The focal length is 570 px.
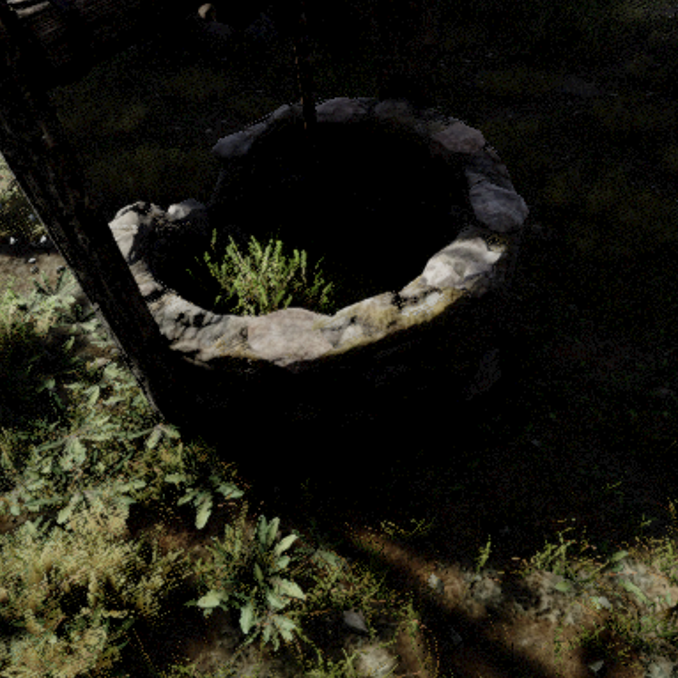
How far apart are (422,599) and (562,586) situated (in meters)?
0.53

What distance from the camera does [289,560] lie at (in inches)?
74.6

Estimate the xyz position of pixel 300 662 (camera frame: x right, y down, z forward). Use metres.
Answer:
(-0.12, 1.00, 1.74)

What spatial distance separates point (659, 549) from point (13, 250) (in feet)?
13.3

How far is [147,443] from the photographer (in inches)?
92.4

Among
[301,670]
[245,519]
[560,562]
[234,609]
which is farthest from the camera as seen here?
[245,519]

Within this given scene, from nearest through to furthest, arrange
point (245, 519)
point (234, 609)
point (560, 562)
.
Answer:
point (234, 609) < point (560, 562) < point (245, 519)

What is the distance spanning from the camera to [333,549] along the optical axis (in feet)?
6.87

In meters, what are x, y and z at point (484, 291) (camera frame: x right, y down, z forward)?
(0.54, -0.18, 2.18)

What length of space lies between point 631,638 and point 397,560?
2.54ft

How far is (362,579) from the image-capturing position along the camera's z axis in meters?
2.00

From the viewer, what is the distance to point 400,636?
1.85 m

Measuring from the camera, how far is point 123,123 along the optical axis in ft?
18.7

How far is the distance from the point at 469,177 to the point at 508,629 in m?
1.84

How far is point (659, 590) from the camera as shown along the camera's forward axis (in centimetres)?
202

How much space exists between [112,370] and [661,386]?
2.73 m

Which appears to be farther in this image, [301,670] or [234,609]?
[234,609]

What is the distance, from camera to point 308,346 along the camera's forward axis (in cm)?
201

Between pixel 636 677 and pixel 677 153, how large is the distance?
505 cm

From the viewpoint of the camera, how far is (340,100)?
10.4 feet

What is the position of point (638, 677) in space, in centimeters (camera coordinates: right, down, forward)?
(91, 104, 178)

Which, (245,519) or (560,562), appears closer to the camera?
(560,562)

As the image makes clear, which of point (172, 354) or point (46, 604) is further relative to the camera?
point (172, 354)
